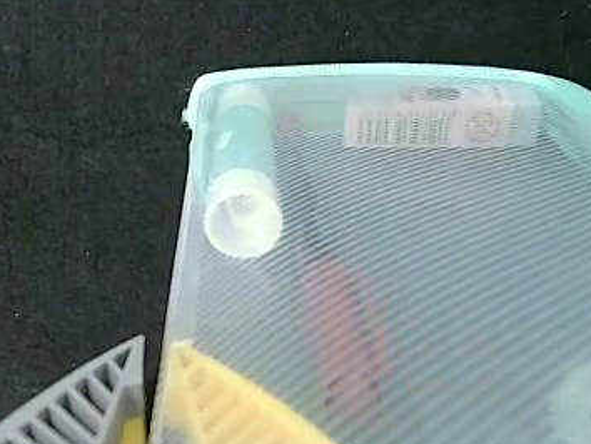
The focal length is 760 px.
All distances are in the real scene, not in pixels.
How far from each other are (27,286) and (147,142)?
0.06 m

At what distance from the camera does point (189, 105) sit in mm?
234

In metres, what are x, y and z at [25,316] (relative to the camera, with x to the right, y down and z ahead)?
(-0.086, 0.030, 0.235)

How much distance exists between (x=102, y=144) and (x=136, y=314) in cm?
5.5

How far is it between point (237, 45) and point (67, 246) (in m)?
0.08

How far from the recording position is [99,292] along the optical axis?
9.34 inches

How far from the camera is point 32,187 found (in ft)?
0.77

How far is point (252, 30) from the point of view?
0.779 ft

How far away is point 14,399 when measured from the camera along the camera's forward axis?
0.24 meters

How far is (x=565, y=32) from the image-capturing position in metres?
0.25

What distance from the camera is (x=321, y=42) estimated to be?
0.786ft

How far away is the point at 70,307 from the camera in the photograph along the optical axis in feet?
0.78

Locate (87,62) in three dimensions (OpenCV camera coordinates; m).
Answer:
(-0.065, -0.050, 0.234)

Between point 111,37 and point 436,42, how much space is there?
0.331ft
